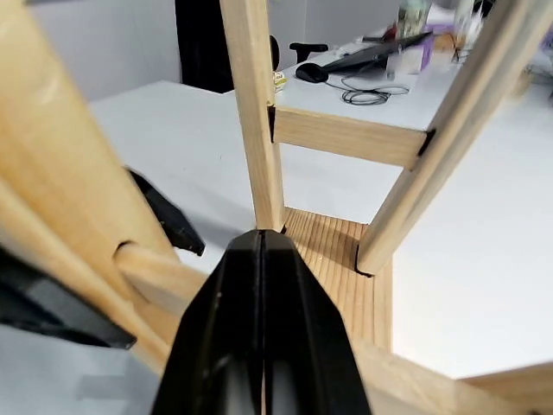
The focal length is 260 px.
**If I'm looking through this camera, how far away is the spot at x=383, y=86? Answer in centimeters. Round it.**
~64 cm.

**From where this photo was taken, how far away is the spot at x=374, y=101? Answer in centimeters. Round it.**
~58 cm.

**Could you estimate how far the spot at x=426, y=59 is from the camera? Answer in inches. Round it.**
~30 in.

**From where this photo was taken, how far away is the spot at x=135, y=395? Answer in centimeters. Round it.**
~19 cm.

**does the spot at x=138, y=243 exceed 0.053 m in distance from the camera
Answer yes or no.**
Yes.

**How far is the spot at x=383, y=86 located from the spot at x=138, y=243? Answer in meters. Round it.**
~0.71 m.

